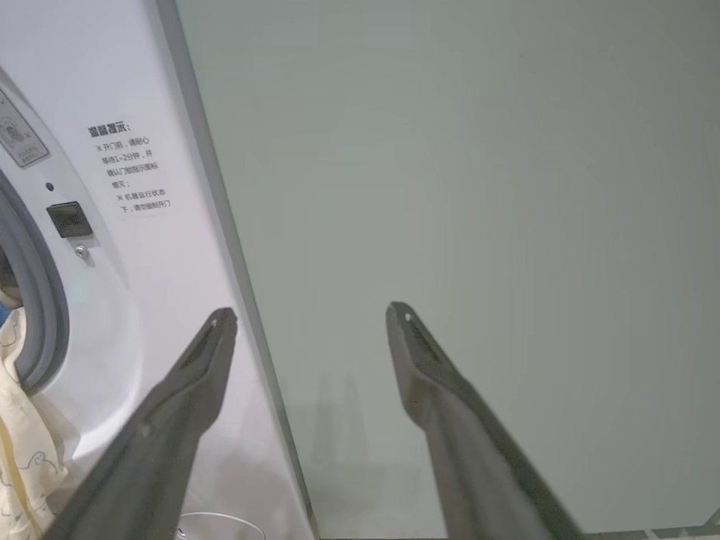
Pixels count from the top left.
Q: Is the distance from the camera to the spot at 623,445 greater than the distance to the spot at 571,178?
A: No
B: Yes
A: B: Yes
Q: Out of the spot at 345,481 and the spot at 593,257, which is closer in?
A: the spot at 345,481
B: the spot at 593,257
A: B: the spot at 593,257
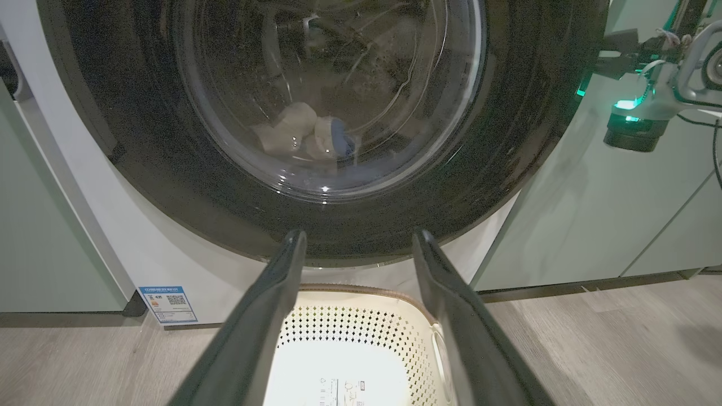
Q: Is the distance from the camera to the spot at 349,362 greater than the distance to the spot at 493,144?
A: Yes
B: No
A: A: Yes
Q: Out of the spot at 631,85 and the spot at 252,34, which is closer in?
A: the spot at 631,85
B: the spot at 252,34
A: B: the spot at 252,34
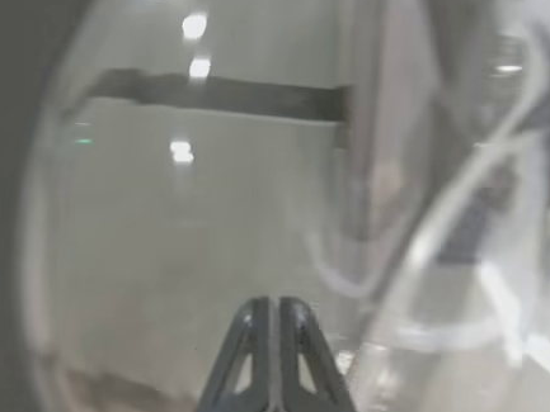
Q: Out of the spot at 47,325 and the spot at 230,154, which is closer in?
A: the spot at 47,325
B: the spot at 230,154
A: A: the spot at 47,325
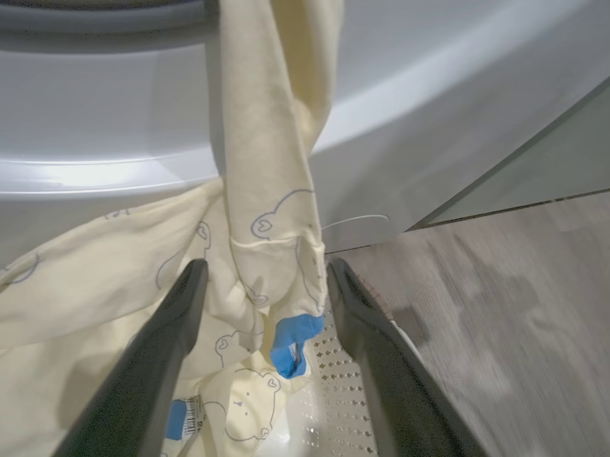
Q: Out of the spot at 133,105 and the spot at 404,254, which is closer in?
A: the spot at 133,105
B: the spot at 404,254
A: A: the spot at 133,105
